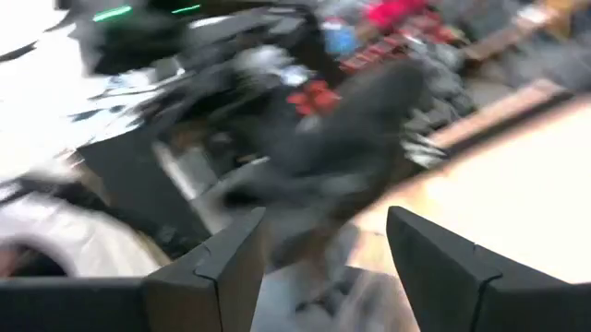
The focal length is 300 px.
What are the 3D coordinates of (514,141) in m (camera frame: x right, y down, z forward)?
(0.423, -0.052, 0.572)

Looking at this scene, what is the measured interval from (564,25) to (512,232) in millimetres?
2409

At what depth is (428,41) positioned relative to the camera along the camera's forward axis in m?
2.013

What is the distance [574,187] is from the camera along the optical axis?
0.386m

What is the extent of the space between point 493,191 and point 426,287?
0.482 meters

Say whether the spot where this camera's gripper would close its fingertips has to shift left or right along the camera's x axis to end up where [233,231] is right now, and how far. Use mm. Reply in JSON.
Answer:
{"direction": "left", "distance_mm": 28}

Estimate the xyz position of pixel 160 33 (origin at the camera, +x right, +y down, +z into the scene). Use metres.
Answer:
(-0.122, -0.119, 0.260)

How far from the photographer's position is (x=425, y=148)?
0.674 meters

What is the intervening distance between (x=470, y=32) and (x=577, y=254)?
211.2 centimetres

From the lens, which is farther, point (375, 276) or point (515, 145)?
point (515, 145)

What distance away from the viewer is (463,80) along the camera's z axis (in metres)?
2.038

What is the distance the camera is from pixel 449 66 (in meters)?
2.016

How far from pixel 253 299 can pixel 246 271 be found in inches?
0.55

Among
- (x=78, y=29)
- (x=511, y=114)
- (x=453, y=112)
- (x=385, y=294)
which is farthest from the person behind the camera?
(x=453, y=112)

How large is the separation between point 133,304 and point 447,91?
2.348m

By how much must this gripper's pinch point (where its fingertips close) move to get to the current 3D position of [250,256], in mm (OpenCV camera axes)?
(-23, 6, -28)

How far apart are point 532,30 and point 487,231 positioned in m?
2.133

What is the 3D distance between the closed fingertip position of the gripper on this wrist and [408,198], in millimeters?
538

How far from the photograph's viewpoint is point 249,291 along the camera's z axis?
8.2 centimetres

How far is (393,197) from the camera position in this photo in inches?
25.21

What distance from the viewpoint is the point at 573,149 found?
0.455m

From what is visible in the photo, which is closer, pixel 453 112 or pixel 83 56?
pixel 83 56

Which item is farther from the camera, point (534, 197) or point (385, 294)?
point (534, 197)

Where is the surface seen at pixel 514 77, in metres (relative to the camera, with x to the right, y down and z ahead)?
(1.680, -0.700, 2.270)

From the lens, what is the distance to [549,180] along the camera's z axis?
0.424 metres

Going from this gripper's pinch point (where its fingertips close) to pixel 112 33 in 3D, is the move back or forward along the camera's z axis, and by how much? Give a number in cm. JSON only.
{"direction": "forward", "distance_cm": 12.6}

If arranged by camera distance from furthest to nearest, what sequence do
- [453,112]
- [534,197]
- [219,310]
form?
1. [453,112]
2. [534,197]
3. [219,310]
